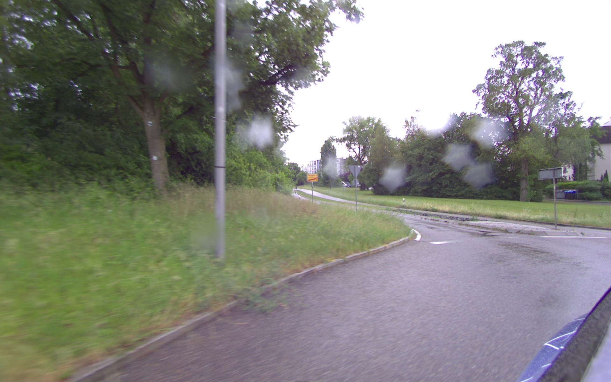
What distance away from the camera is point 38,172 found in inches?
378

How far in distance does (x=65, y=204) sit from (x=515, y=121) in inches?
1941

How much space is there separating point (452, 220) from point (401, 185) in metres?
51.1

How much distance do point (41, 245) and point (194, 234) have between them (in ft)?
7.22

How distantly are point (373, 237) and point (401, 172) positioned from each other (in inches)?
2338

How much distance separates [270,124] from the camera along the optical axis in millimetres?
12216

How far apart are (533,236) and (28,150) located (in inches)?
723

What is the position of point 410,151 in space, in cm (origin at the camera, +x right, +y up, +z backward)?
(2008, 633, -5825)

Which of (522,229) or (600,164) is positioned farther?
(600,164)

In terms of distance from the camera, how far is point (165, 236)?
527cm

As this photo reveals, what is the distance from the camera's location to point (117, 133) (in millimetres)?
15624

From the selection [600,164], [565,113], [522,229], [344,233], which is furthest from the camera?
[600,164]

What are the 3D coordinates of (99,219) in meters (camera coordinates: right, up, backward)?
(-3.27, -0.49, -5.12)

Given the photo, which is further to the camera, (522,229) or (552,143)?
(552,143)

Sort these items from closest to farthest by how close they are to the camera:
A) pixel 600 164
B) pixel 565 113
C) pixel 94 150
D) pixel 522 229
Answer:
pixel 522 229 < pixel 94 150 < pixel 565 113 < pixel 600 164

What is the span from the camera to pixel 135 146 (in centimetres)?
1544

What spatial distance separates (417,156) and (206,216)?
53.0 meters

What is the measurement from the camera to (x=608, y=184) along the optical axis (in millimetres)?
53301

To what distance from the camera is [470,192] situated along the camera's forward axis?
49337mm

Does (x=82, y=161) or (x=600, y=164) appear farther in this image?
(x=600, y=164)

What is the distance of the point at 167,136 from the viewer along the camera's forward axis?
10408mm

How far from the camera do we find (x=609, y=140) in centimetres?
6384

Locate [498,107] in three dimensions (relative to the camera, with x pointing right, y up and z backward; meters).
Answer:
(27.34, 10.61, -43.82)
